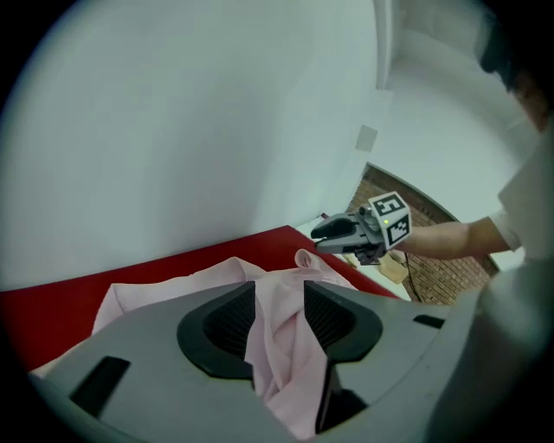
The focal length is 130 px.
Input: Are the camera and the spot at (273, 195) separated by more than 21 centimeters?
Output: yes
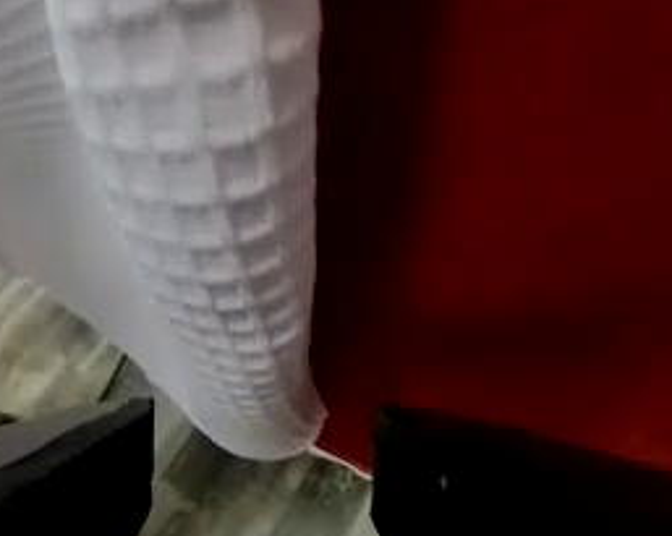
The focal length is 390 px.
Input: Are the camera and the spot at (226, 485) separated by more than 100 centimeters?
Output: no
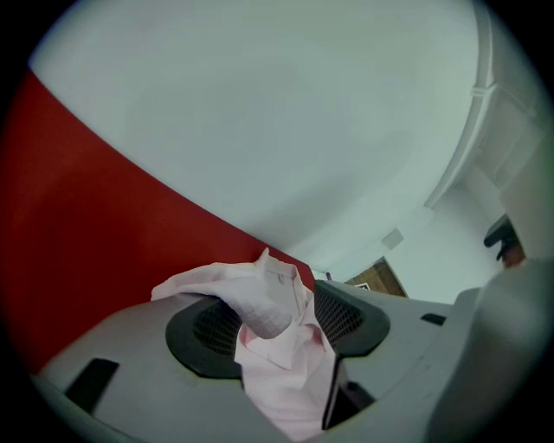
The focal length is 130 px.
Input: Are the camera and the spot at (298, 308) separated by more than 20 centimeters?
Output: yes
